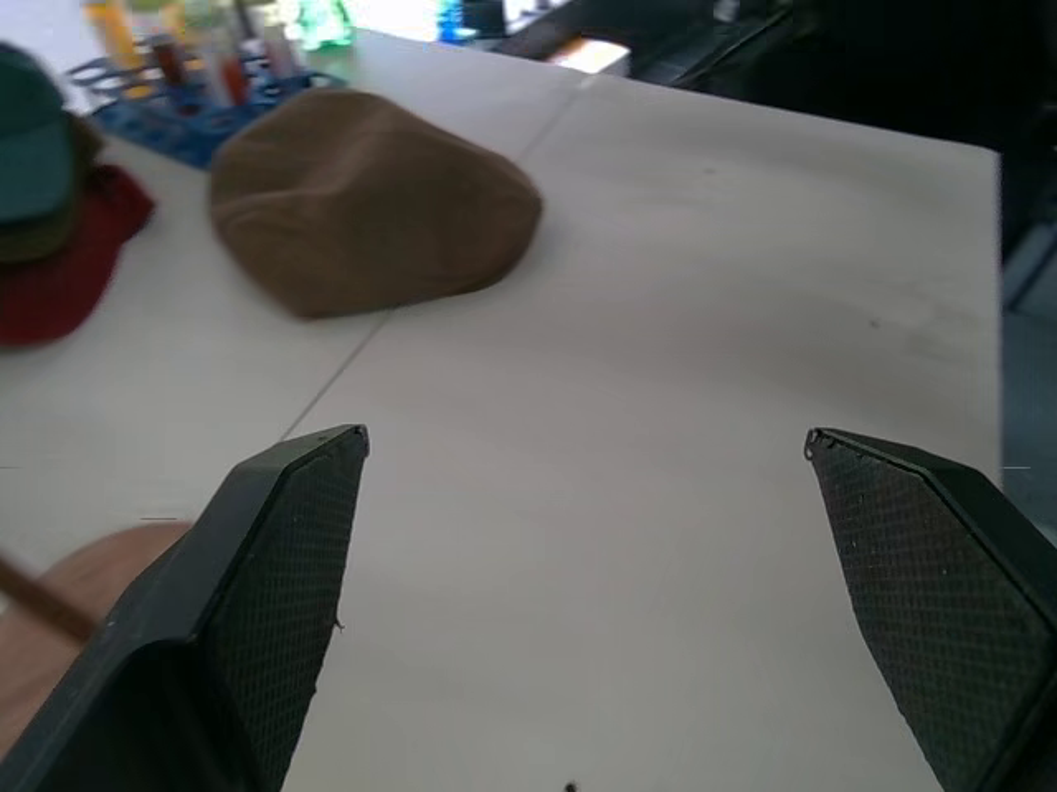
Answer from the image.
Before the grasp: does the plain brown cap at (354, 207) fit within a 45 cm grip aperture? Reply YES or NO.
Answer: YES
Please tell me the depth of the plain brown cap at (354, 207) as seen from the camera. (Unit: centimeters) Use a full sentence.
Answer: The plain brown cap at (354, 207) has a depth from the camera of 42.2 cm.
